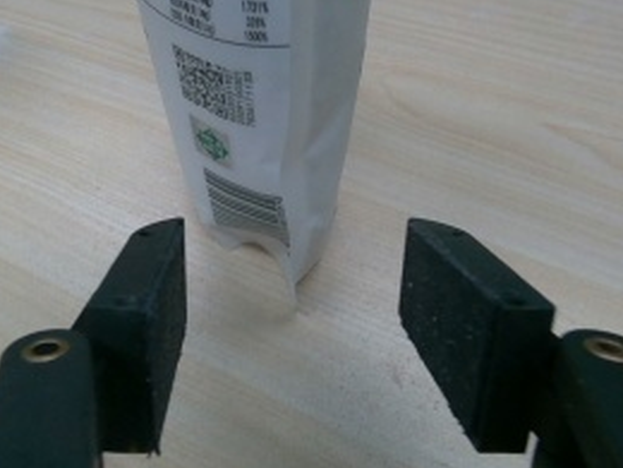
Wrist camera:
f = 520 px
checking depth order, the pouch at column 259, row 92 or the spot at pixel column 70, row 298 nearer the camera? Comparing how far the pouch at column 259, row 92 and the spot at pixel column 70, row 298 are from the camera, the nearer is the pouch at column 259, row 92.
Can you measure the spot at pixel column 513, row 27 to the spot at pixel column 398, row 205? The real-world distance between the spot at pixel column 513, row 27 and the spot at pixel column 398, row 205 is approximately 13.1 cm.
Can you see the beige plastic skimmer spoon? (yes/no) No
